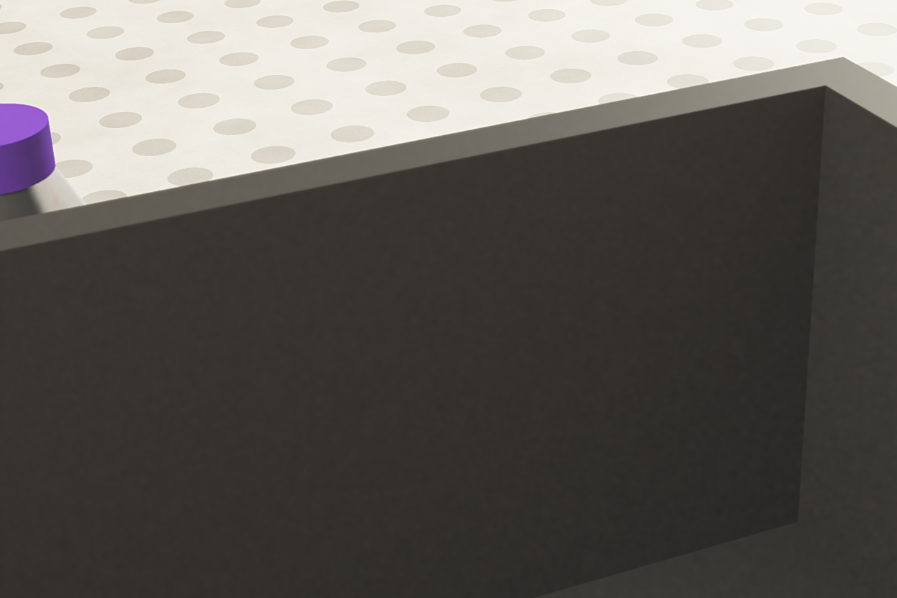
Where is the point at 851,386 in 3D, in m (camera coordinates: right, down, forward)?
(0.093, 0.020, 0.413)

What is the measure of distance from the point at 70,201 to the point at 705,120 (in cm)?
17.4

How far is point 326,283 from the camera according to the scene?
36.9 cm

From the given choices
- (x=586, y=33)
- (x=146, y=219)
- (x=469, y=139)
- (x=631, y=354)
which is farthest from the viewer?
(x=586, y=33)

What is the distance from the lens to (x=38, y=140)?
0.455 m

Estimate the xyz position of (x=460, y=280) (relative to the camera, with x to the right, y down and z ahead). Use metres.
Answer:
(0.003, -0.004, 0.381)

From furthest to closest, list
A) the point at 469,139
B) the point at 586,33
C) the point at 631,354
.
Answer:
the point at 586,33 > the point at 631,354 > the point at 469,139

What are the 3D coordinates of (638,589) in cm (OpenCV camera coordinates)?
(4.5, 6.9, 42.9)

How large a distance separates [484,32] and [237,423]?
0.440 meters

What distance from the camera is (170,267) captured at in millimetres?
354

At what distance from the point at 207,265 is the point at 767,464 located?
15.7 cm

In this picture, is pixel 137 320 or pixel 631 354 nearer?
pixel 137 320

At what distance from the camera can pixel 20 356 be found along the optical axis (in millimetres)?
350

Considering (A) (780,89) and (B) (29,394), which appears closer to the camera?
(B) (29,394)

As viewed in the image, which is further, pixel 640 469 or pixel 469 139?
pixel 640 469

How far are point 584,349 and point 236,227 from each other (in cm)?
9.0

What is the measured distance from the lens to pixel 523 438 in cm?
40.6

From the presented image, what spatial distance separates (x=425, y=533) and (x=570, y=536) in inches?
1.50

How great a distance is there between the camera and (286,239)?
1.185 feet

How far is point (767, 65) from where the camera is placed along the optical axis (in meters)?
0.738

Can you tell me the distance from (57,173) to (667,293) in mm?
167

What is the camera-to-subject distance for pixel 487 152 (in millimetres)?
371

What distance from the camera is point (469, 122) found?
27.44 inches
